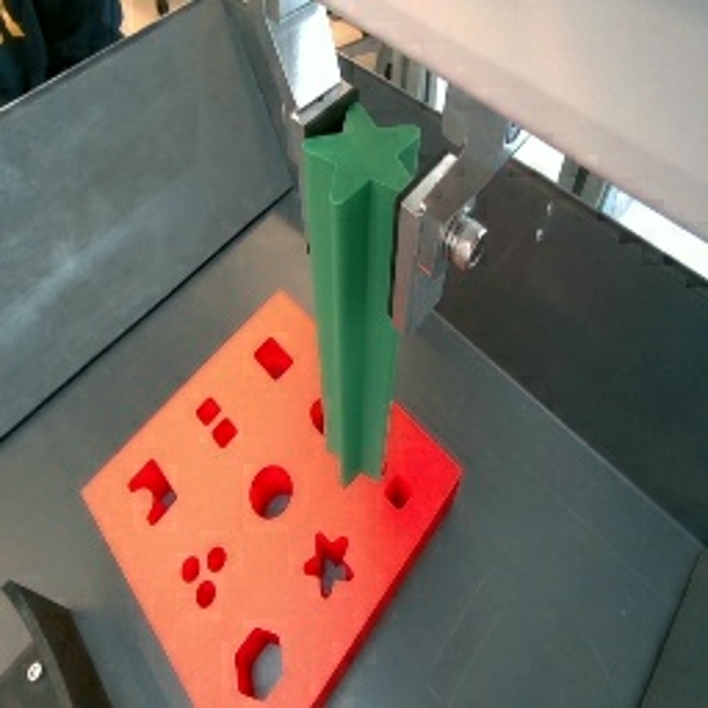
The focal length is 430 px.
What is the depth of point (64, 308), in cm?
46.9
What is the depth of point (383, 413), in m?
0.19
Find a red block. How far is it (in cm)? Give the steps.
Location: (225, 515)
Opposite edges: (156, 418), (369, 626)
Apparent size = √((369 − 156)² + (626 − 418)²) = 298 px
True size ≈ 23.0 cm
Distance = focal length × true size ÷ apparent size = 430 × 23.0 ÷ 298 = 33.2 cm
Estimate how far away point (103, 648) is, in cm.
35.3
